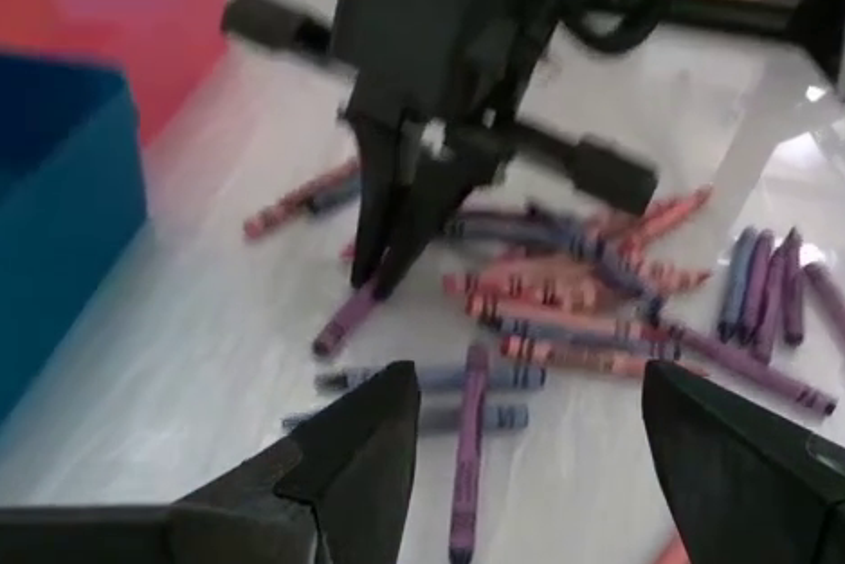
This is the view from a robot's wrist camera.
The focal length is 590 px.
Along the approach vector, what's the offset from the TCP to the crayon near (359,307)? Along the gripper's pointing direction, the crayon near (359,307) lies ahead of the fingertips by 0.156 meters.
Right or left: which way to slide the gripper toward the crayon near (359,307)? Relative to the end effector, the crayon near (359,307) falls on the left.
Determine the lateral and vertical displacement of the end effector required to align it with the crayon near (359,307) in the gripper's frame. In the gripper's own frame, pointing the fingers straight at the crayon near (359,307) calls for a shift of 0.065 meters to the left and 0.045 meters down.
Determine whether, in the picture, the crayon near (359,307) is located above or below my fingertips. In the picture, the crayon near (359,307) is above the fingertips.
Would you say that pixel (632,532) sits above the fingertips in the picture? No.
